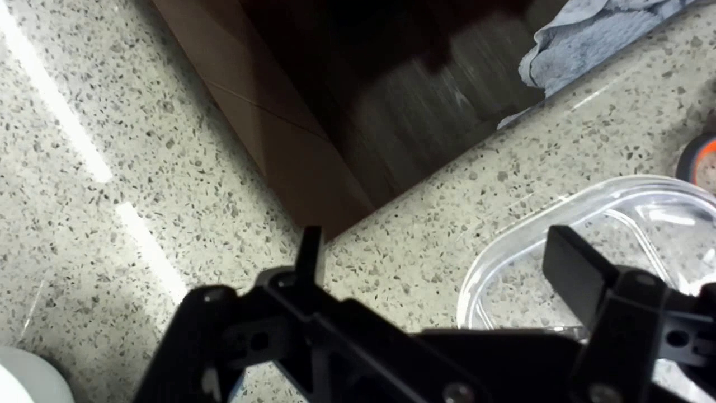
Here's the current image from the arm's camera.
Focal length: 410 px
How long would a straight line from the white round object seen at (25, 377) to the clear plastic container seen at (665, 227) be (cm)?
35.8 cm

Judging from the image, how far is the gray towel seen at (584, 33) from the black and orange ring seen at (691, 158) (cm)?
14.7 cm

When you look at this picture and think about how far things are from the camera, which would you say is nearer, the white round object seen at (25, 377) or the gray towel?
the white round object

